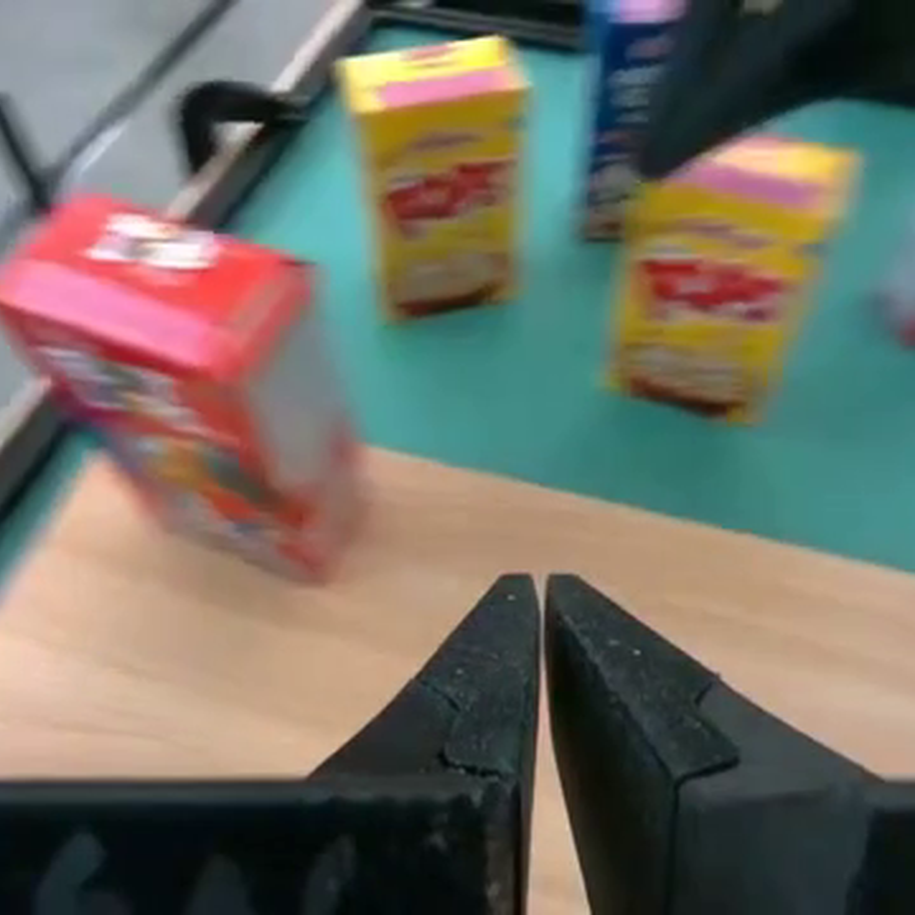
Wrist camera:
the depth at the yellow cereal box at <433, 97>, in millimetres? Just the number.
331
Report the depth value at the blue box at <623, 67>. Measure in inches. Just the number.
15
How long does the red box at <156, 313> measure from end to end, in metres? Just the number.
0.14
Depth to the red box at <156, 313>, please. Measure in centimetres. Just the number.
19
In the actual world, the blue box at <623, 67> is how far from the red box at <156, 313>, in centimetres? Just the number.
28
